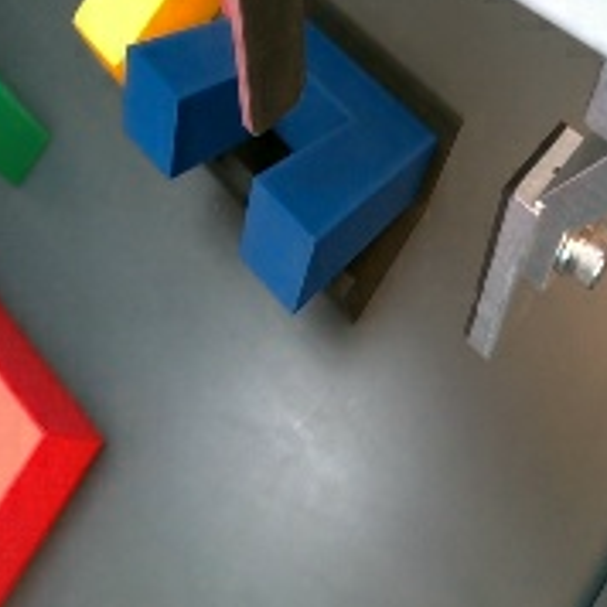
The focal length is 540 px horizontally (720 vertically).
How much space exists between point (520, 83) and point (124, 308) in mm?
235

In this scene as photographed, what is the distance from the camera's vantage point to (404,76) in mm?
255

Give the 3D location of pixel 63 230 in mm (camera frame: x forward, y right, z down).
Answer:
(315, -138, -32)

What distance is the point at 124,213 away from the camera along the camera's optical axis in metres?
0.311

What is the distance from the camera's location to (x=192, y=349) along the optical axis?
289mm

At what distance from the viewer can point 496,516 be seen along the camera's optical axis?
0.247 meters

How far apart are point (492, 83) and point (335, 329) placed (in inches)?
5.23

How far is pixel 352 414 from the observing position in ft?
0.881

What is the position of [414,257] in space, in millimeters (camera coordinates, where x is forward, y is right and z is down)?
(277, 58, -18)

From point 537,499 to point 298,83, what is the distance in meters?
0.181

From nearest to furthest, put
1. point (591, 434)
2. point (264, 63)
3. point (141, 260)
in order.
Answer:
point (264, 63), point (591, 434), point (141, 260)

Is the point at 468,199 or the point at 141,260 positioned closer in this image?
the point at 468,199

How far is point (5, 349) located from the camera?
0.273 meters

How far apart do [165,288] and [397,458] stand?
142 mm

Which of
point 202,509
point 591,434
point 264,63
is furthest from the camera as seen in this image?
point 202,509

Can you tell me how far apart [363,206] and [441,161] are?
71 millimetres

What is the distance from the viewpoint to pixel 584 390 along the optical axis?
25.0 centimetres

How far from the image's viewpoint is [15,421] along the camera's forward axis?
0.240 metres

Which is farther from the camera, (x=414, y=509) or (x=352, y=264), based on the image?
(x=352, y=264)

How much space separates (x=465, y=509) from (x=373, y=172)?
128mm

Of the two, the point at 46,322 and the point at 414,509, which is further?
the point at 46,322

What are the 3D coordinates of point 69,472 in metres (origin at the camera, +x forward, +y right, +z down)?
(0.272, -0.116, 0.063)

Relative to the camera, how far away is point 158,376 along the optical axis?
0.951ft
